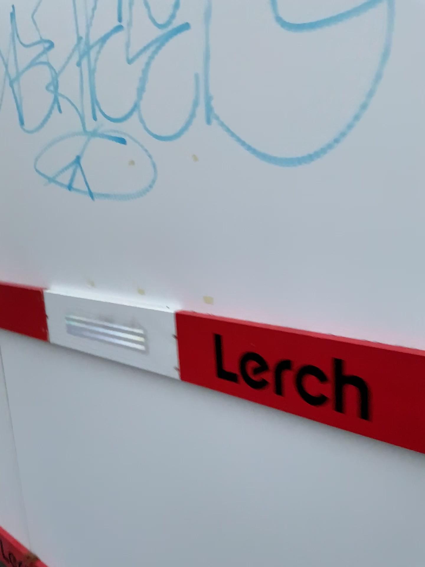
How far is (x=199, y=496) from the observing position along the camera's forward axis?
1.03 metres

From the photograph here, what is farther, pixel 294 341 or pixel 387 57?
pixel 294 341

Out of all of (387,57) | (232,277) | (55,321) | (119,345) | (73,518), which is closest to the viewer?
(387,57)

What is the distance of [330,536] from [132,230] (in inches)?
27.0

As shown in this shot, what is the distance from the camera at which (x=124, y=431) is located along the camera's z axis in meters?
1.17

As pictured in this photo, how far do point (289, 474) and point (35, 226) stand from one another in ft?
2.92

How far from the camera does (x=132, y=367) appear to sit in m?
1.09

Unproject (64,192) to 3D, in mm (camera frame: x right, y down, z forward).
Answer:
(-359, -206, 1152)

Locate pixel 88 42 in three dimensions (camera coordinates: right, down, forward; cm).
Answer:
(-26, -49, 99)

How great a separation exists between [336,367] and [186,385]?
36 cm

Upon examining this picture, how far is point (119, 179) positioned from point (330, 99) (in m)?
0.49

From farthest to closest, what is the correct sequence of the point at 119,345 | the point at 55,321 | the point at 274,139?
the point at 55,321, the point at 119,345, the point at 274,139

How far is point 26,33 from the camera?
113cm

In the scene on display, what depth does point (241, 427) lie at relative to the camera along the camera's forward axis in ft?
2.96

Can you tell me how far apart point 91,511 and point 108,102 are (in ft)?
3.60

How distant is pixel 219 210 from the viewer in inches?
33.1

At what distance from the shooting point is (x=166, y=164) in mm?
905

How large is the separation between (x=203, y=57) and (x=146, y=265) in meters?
0.42

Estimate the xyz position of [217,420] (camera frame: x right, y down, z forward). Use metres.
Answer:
(0.01, 0.29, 0.94)

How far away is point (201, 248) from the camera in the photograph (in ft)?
2.90

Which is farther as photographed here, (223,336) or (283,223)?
(223,336)

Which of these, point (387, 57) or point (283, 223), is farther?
point (283, 223)

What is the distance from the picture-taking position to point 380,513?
743 millimetres
